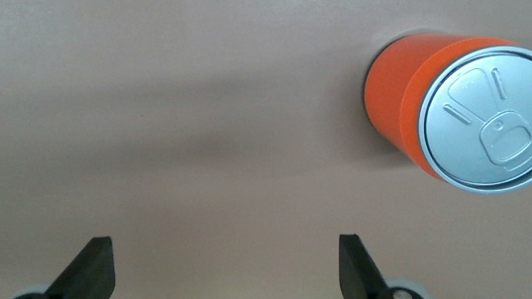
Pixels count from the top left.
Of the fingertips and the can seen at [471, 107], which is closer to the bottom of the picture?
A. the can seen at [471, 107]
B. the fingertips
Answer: B. the fingertips
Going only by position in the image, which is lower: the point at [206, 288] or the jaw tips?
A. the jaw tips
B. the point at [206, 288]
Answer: B. the point at [206, 288]
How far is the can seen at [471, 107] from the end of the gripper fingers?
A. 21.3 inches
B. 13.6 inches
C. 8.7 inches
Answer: B. 13.6 inches
